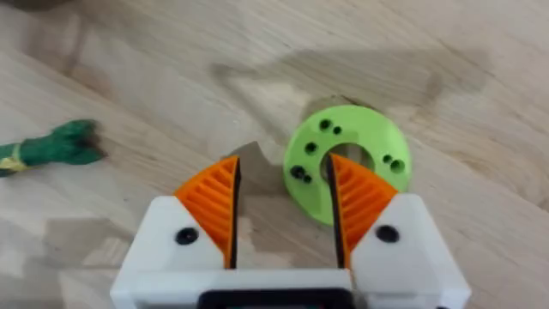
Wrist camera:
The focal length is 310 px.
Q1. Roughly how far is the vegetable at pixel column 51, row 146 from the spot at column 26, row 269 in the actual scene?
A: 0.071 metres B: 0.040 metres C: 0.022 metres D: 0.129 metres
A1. D

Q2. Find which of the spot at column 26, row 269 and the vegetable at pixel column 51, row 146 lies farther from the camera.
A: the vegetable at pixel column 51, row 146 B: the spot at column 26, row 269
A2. B

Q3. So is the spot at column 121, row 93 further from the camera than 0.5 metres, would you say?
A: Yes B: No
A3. B

